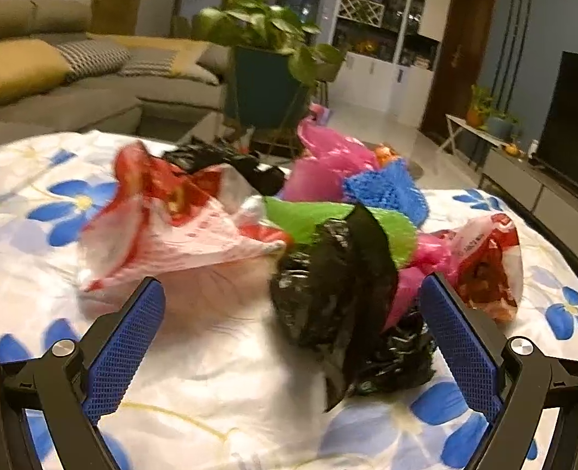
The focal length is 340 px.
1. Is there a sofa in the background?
Yes, with cushions on it.
2. Is the black bag @ <340, 279> nearer to the camera than the surface at <398, 28>, or the other way round?
The black bag @ <340, 279>.
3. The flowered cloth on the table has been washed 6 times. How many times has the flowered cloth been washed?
The flowered cloth has been washed 6 times.
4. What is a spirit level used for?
A spirit level is used to check whether a surface is perfectly horizontal or vertical.
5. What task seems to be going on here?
The gripper seems to be picking up or sorting crumpled plastic bags from a table.
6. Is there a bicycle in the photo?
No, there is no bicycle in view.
